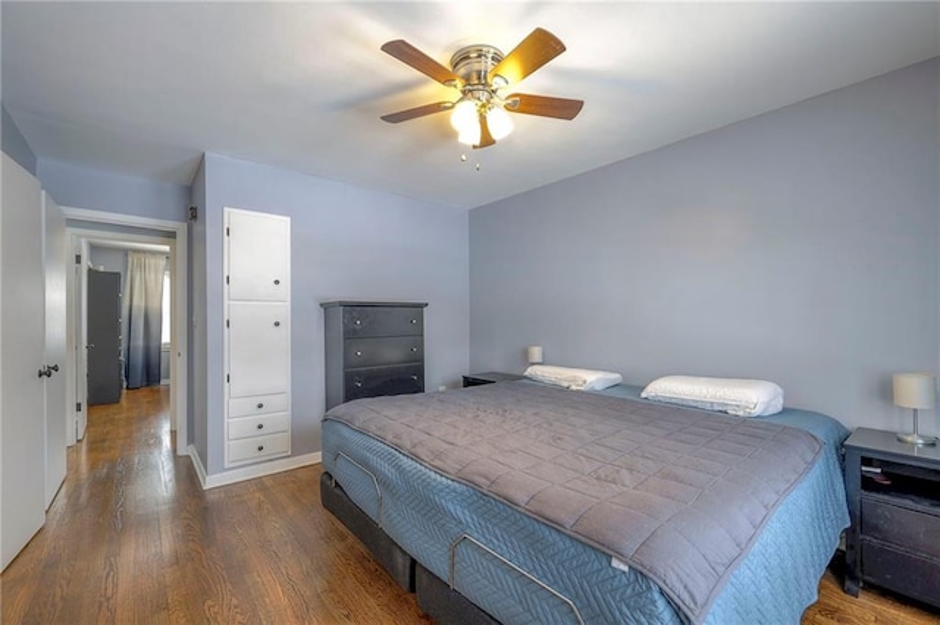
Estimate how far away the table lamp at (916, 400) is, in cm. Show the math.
Opposite edges: (913, 372), (916, 445)
Physical size ≈ 33.8 cm
Size in the image = √((916 - 913)² + (445 - 372)²) = 73 px
Focal length ≈ 400 px
Depth = focal length · physical size / size in the image = 400 · 33.8 / 73 = 185.2 cm
